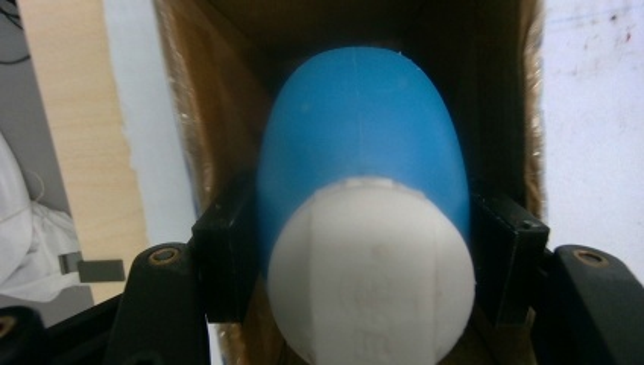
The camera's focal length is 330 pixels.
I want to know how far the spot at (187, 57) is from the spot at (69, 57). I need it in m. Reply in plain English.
Roughly 0.263 metres.

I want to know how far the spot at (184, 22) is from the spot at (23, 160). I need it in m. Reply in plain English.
Roughly 1.269 metres.

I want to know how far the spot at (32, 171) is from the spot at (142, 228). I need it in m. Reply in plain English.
Roughly 1.030 metres.

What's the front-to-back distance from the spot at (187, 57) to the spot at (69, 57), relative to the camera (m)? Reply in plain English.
The gap is 0.182 metres.

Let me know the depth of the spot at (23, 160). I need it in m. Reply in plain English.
It's roughly 1.013 metres from the lens.

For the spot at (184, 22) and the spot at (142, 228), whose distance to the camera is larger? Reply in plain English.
It's the spot at (142, 228).

